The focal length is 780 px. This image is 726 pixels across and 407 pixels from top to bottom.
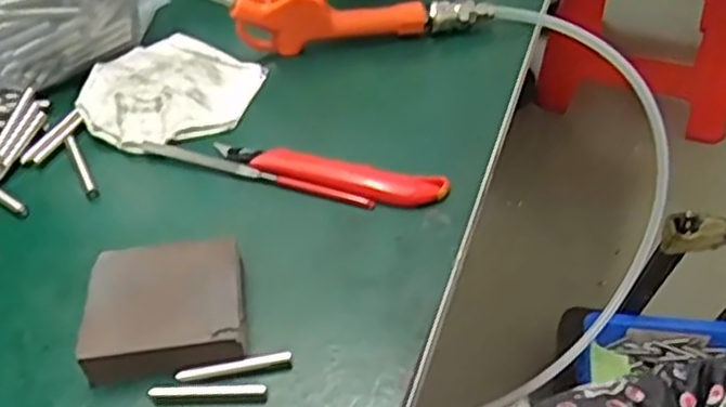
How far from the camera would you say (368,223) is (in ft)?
1.549

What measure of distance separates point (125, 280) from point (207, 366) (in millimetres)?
65

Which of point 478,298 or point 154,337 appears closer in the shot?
point 154,337

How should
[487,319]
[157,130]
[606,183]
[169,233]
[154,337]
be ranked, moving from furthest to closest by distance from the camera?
[606,183], [487,319], [157,130], [169,233], [154,337]

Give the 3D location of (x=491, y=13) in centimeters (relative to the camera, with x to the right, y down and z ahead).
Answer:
(9.9, -14.7, 59.9)

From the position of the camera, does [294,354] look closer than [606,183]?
Yes

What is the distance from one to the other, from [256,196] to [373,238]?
0.257ft

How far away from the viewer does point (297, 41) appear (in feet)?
1.928

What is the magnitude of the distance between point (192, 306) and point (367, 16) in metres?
0.276

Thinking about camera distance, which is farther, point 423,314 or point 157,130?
point 157,130

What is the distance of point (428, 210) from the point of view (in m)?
0.473

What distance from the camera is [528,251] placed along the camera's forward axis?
4.714 feet

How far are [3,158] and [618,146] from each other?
4.715 ft

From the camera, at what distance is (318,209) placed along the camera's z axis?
0.480 m

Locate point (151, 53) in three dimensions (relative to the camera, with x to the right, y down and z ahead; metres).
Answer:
(-0.158, -0.112, 0.580)

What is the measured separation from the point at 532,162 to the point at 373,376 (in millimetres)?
1496

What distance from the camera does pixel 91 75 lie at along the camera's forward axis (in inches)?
21.64

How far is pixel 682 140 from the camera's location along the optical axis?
176.9 centimetres

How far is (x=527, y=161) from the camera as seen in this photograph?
5.994ft

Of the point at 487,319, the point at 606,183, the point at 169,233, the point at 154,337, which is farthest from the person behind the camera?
the point at 606,183

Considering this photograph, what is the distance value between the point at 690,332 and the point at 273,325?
85.2cm

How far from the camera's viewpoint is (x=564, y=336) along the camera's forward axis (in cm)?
121.8

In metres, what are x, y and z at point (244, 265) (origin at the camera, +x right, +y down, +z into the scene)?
(-0.067, 0.035, 0.440)
